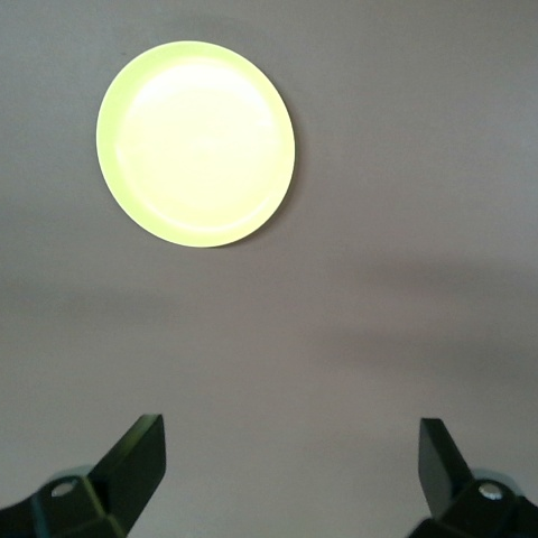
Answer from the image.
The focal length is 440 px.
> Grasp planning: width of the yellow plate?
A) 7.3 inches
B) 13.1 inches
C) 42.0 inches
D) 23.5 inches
A)
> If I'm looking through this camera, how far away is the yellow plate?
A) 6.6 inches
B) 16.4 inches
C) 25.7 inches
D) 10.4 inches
B)
